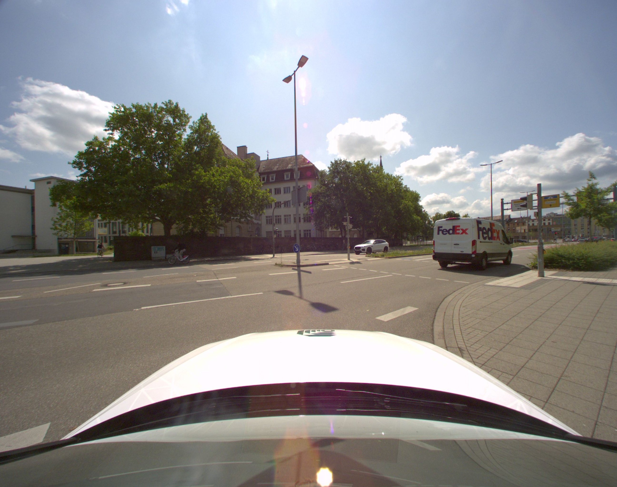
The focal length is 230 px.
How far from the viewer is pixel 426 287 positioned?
7.41m

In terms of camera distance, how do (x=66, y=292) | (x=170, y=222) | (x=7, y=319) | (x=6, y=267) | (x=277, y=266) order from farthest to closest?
(x=170, y=222) → (x=6, y=267) → (x=277, y=266) → (x=66, y=292) → (x=7, y=319)

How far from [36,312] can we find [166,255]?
20.2 meters

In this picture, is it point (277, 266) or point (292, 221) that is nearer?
point (277, 266)

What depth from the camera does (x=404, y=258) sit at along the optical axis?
58.9 ft

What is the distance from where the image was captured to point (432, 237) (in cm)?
1178

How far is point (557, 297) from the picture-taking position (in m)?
5.51

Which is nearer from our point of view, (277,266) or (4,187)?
(277,266)

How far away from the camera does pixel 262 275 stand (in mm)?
10133

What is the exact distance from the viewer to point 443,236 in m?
11.4

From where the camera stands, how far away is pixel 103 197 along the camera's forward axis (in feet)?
64.5

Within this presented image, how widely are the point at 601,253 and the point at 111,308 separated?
62.4ft

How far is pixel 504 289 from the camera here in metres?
6.66

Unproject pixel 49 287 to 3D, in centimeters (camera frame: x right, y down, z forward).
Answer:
(-896, 151, 786)

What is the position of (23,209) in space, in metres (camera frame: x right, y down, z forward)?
(-49.83, -5.49, 39.73)

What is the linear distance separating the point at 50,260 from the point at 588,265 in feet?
127

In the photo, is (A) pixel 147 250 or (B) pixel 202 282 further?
(A) pixel 147 250

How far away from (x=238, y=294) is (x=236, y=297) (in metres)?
0.42

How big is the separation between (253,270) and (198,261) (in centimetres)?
1331

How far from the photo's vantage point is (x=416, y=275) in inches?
394

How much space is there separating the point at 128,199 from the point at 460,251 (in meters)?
21.9

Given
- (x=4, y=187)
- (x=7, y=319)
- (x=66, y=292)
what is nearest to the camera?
(x=7, y=319)

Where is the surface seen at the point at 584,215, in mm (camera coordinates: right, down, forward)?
(19153, -1860, 16249)
